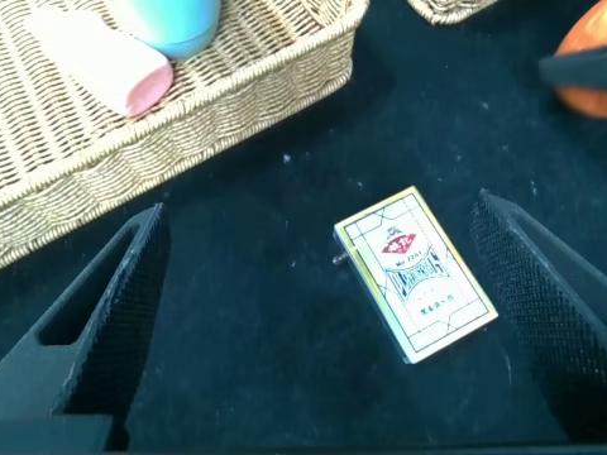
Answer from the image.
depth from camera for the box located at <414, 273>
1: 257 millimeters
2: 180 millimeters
1
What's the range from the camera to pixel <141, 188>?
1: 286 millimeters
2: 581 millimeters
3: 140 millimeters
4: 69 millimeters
1
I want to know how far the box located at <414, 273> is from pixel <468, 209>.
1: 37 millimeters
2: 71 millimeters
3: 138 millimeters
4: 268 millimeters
2
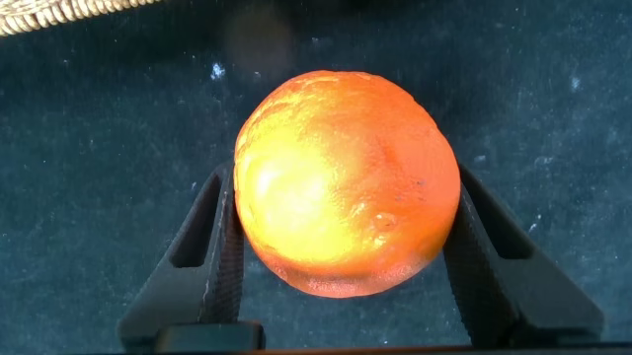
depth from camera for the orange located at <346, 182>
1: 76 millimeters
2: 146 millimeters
1
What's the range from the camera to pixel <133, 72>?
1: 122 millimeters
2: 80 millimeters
1
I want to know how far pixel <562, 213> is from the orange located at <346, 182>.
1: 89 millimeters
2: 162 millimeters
2
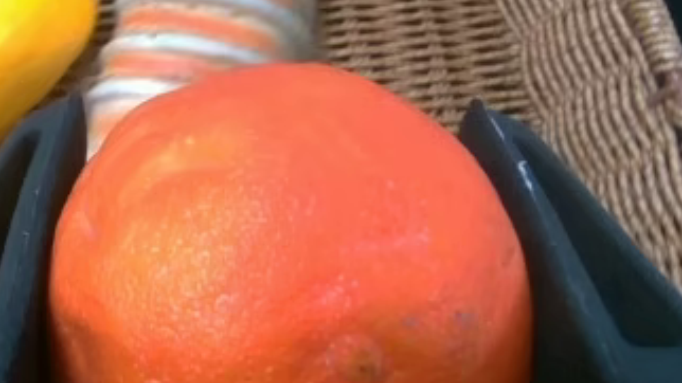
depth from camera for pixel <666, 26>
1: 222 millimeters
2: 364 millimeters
1
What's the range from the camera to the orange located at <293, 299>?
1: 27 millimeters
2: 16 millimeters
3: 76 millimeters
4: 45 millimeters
3
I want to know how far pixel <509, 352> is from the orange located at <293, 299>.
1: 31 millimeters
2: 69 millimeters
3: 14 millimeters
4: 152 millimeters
1
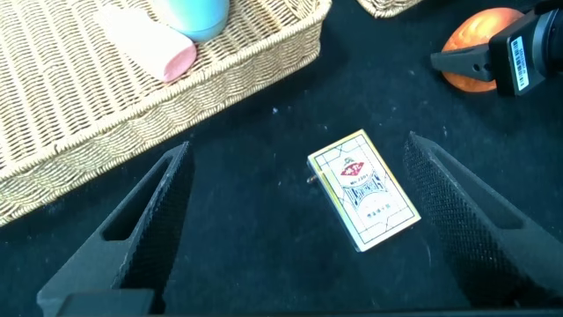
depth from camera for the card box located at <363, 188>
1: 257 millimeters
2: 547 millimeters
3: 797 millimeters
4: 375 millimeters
1
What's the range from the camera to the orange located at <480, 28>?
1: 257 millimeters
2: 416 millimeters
1
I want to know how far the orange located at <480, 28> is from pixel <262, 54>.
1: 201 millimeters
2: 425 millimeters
1
